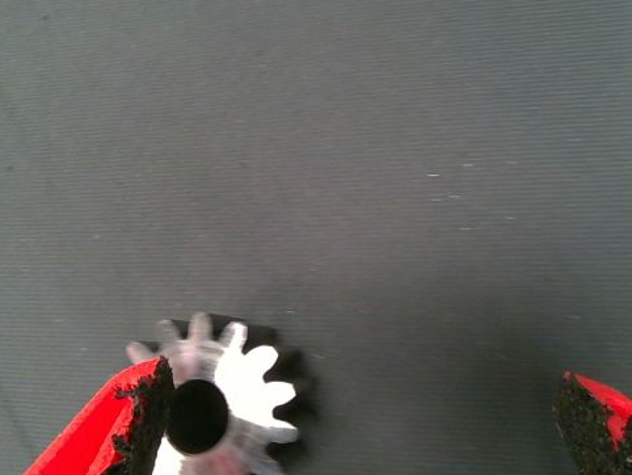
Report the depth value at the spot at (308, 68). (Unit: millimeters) It's 137 millimeters away.
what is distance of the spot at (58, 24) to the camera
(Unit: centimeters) Close to 15.5 centimeters.
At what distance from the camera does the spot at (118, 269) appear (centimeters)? 13.5 centimeters.
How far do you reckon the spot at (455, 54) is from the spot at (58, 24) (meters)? 0.117 meters or so.
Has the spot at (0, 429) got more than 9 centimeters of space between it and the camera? yes
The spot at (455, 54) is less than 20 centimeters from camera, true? yes
